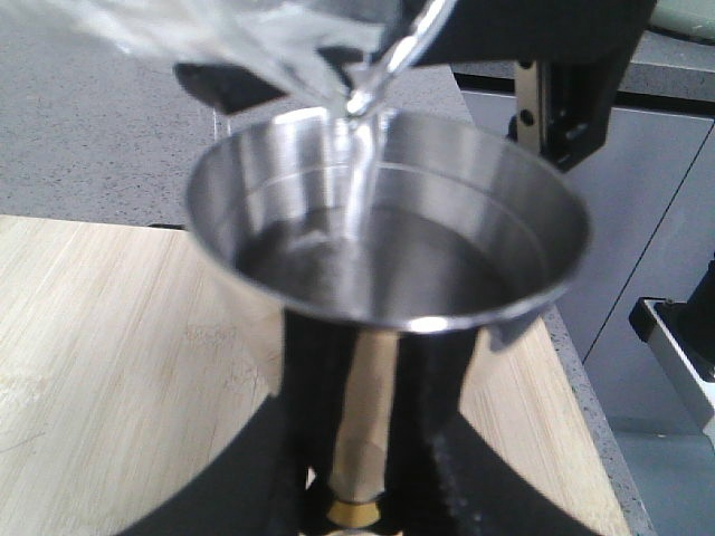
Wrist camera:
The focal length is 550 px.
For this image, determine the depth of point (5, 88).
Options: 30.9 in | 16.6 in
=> 16.6 in
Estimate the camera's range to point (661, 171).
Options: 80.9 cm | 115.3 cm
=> 80.9 cm
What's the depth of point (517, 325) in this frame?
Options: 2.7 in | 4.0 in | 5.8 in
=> 2.7 in
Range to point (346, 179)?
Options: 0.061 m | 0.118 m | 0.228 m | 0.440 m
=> 0.118 m
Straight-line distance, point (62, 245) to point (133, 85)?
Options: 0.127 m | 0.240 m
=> 0.240 m
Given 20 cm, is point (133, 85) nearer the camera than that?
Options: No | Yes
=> No
